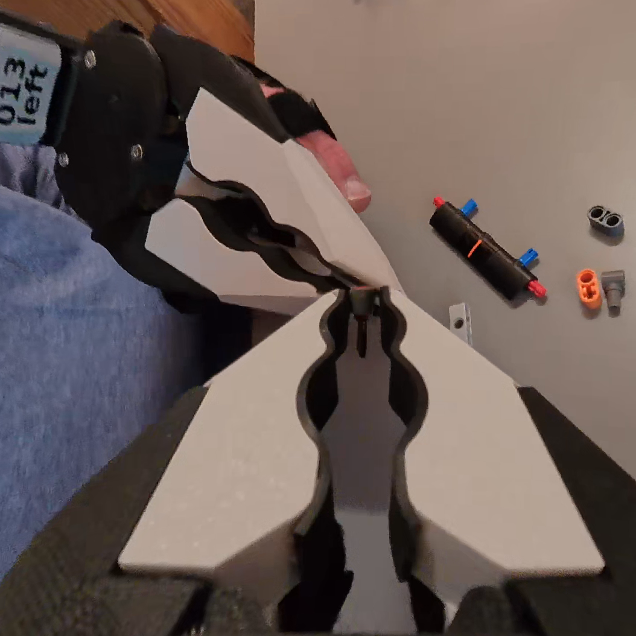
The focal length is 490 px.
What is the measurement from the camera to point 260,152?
0.554ft

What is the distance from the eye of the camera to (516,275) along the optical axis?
21.2 centimetres

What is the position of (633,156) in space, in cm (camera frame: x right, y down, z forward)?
(14.2, -7.1, 20.7)

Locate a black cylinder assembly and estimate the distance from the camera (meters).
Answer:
(486, 253), 0.226 meters

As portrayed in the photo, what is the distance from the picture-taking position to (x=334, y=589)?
21.3 cm

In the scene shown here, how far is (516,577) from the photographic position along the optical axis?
5.9cm

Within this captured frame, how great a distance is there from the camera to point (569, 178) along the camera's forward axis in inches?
8.80

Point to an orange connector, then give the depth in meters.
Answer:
[588, 290], 0.191 meters

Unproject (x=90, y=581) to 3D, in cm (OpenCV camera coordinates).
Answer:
(-2.8, 3.3, 6.3)

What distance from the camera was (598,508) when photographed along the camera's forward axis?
66 mm

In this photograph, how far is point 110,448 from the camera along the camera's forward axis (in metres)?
0.254

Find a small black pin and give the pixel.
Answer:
(361, 314)

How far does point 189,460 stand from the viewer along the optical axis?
3.13 inches
